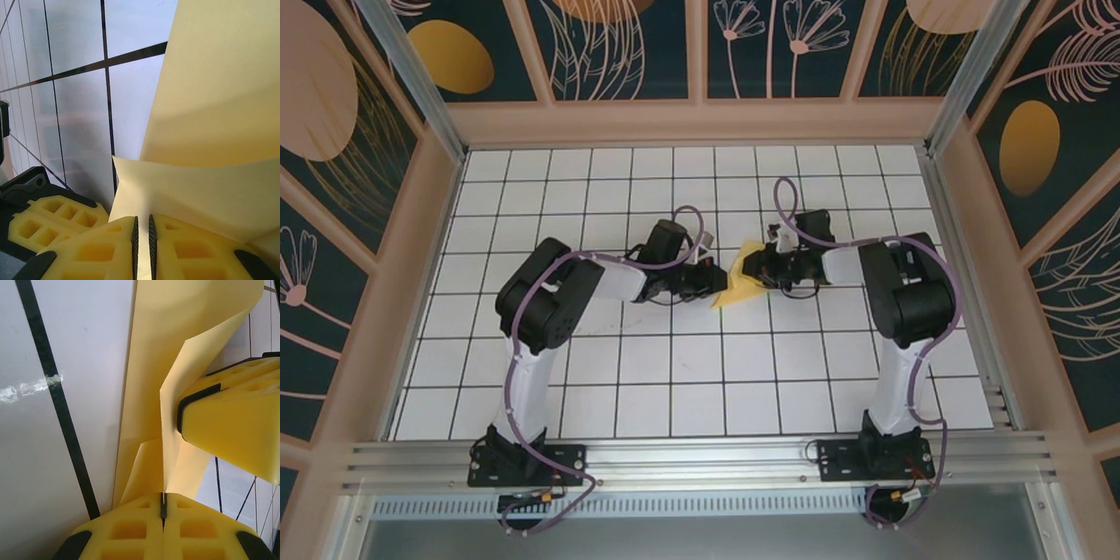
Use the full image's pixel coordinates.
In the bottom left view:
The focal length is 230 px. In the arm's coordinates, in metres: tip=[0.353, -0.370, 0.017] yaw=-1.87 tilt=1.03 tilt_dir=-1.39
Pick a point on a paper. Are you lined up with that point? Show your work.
Paper: at (167, 353)
Where the gripper would land, going straight down: (145, 499)
Error right in the image ≈ 0.012 m
Error up in the image ≈ 0.063 m
Image right, in the arm's axes = (cos(yaw), sin(yaw)) = (cos(-1.87), sin(-1.87)) = (-0.295, -0.956)
Image up, in the arm's axes = (-sin(yaw), cos(yaw)) = (0.956, -0.295)
Move = error right × image right + error up × image up = 0.012 × (-0.295, -0.956) + 0.063 × (0.956, -0.295) = (0.057, -0.030) m
Target = tip + move = (0.353, -0.370) + (0.057, -0.030) = (0.410, -0.400) m
Length of the move = √(0.057² + (-0.030)²) = 0.064 m
Lined up (within 0.02 m)? 0.064 ≥ 0.02, so no
